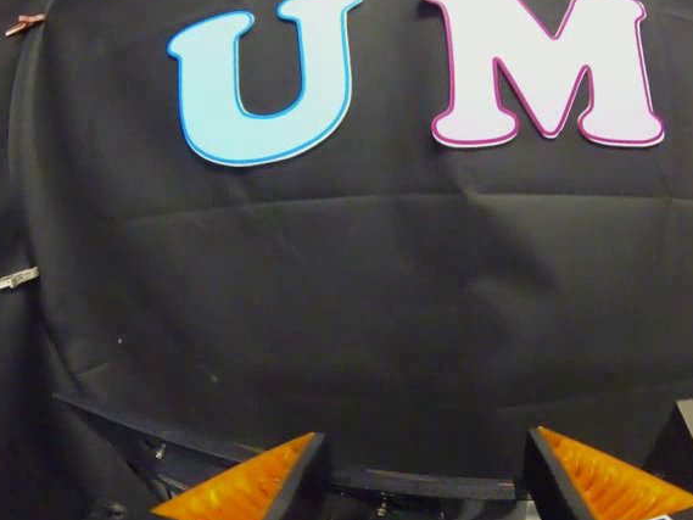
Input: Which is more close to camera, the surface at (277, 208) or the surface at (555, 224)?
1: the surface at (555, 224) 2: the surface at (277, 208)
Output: 1: the surface at (555, 224)
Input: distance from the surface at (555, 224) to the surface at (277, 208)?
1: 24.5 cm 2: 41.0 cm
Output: 2: 41.0 cm
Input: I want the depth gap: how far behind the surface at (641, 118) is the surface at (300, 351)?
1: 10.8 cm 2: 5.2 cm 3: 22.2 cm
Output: 3: 22.2 cm
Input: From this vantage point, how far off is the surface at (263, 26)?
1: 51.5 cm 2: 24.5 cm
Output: 1: 51.5 cm
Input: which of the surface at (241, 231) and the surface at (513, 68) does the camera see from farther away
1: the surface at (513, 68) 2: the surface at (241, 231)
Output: 2: the surface at (241, 231)
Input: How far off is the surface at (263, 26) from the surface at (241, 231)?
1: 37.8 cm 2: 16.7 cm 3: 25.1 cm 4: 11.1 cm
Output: 1: 37.8 cm
